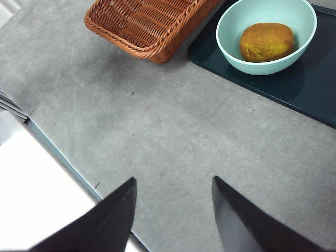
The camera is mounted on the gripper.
the point at 188,163 vs the point at 146,123 nearer: The point at 188,163.
viewer distance to the bowl at 232,25: 14 in.
more distant of the point at 24,31 / the point at 123,46: The point at 24,31.
nearest pick (the point at 109,188, the point at 207,239): The point at 207,239.
the point at 63,216 depth estimate: 14 in.
the bowl at 232,25 to the point at 188,163 dist: 8 in.
